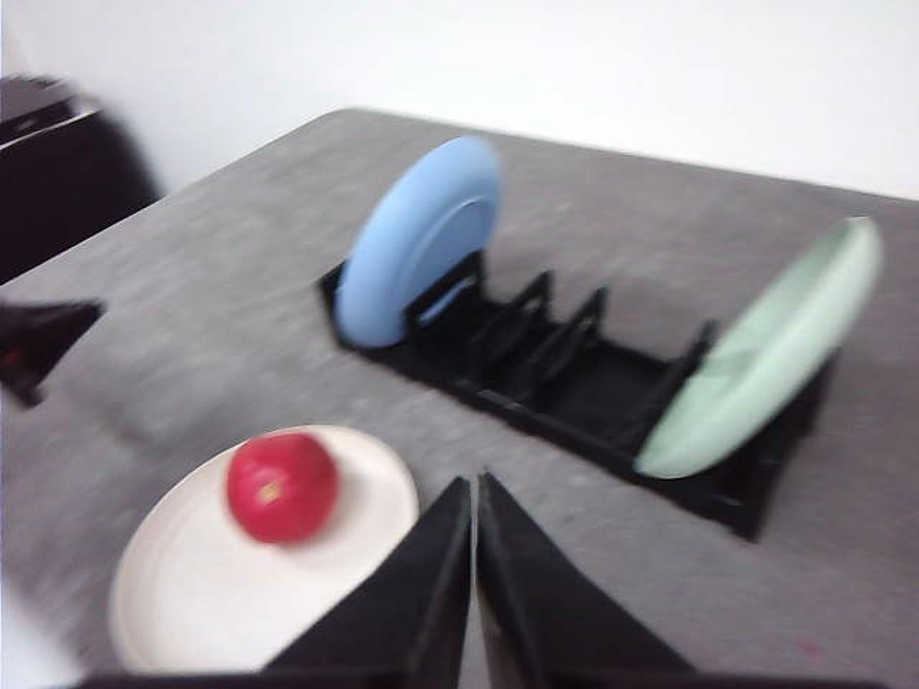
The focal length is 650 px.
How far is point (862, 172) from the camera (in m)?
0.718
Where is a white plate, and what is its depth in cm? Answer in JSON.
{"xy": [211, 599], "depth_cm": 44.0}
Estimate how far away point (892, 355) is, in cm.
53.4
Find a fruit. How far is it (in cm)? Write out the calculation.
Location: (282, 477)
Edge pixels: (227, 487), (338, 487)
Span in pixels = 338 - 227 = 111 px
Physical span ≈ 7.1 cm
Distance = focal length * physical span / span in pixels = 650 * 7.1 / 111 = 41.6 cm
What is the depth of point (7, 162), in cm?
152.6
